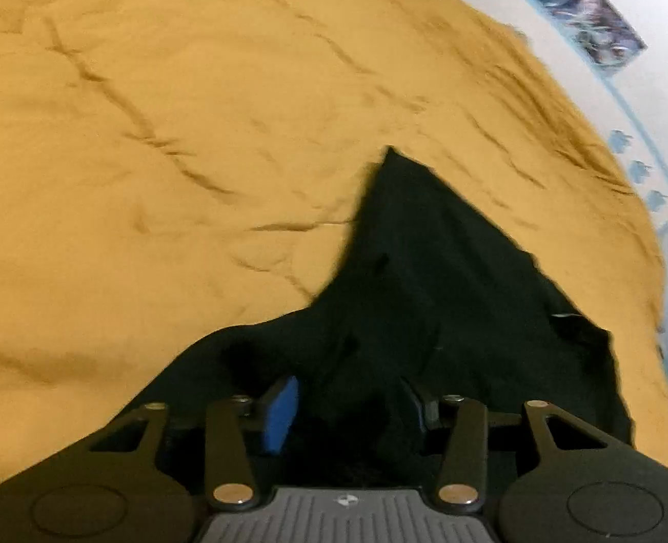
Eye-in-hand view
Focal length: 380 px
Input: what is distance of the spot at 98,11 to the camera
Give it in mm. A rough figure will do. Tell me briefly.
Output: Its depth is about 221 millimetres.
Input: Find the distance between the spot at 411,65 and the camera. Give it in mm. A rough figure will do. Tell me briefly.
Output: I'd estimate 647 millimetres.
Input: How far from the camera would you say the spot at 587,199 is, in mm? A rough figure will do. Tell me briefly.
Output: Maybe 1141 millimetres.
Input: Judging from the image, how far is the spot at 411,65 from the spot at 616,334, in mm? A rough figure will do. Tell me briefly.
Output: About 673 millimetres, straight-line.
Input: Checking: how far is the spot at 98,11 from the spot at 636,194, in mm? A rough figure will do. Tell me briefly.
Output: Straight line: 1859 millimetres.
